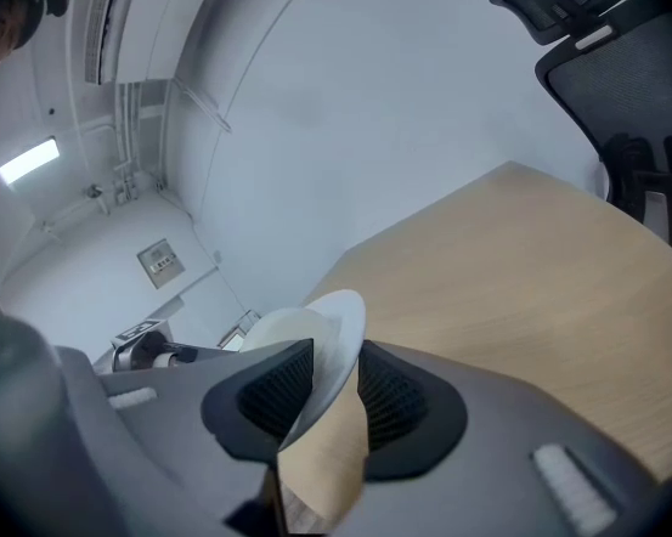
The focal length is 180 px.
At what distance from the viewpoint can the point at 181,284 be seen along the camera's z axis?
202.5 centimetres

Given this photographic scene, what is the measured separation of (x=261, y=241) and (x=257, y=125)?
0.919 m

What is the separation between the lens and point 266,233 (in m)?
1.461

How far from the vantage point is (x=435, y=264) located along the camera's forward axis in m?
0.389

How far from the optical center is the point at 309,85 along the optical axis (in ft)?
2.219

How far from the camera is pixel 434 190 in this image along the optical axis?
2.336 feet

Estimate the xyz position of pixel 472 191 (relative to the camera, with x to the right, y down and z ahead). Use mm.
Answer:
(495, -274, 540)

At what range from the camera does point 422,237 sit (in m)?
0.551

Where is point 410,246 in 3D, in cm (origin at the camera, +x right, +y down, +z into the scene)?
(23.9, -7.1, 56.4)

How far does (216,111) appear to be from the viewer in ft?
3.339

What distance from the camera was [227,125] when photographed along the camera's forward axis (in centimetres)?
104.7

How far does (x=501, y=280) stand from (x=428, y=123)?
71.0 centimetres

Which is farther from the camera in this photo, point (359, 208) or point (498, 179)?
point (359, 208)

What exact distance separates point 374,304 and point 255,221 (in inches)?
53.71

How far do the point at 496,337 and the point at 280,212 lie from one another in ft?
4.348

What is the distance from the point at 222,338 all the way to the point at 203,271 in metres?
0.941

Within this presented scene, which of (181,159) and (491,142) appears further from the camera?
(181,159)

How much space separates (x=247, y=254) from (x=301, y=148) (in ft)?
4.190

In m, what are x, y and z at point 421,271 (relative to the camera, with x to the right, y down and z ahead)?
(0.199, 0.009, 0.409)

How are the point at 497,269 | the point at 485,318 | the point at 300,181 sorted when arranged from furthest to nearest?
the point at 300,181 > the point at 497,269 > the point at 485,318

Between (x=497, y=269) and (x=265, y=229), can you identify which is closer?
(x=497, y=269)

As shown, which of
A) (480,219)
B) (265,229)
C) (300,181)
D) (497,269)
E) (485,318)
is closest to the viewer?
(485,318)

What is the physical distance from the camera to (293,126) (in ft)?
2.787
